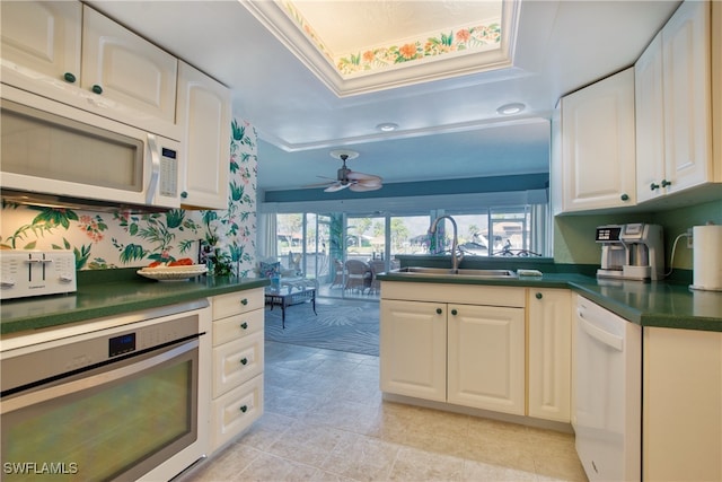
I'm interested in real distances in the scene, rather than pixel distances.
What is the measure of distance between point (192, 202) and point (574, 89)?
7.83ft

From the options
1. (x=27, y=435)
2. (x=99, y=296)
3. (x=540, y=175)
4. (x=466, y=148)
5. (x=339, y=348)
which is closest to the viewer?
(x=27, y=435)

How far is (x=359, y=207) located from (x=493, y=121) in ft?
13.6

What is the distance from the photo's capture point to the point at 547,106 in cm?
233

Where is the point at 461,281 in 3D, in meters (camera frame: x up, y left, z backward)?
(-0.25, -0.61, -1.97)

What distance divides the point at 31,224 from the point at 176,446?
115cm

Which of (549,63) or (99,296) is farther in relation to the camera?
(549,63)

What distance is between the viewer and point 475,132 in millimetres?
3521

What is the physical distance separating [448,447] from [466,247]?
4.73 m

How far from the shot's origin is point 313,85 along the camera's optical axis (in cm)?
205

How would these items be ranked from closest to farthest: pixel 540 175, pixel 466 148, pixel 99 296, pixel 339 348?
pixel 99 296
pixel 339 348
pixel 466 148
pixel 540 175

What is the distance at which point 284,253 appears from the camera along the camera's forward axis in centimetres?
758

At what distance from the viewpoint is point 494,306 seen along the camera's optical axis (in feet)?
6.33

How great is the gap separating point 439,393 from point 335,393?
0.76m

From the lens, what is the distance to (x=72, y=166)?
126cm

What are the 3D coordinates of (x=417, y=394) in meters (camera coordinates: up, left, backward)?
(-0.99, -0.37, -2.11)

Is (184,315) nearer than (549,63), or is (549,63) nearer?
(184,315)

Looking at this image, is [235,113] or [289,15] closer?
[289,15]

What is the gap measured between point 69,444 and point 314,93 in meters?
2.07

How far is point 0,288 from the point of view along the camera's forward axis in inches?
41.8

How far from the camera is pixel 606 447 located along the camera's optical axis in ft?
3.92

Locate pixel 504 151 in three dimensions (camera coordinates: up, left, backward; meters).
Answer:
(1.17, -1.89, -4.29)

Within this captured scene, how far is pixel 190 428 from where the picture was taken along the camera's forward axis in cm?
141
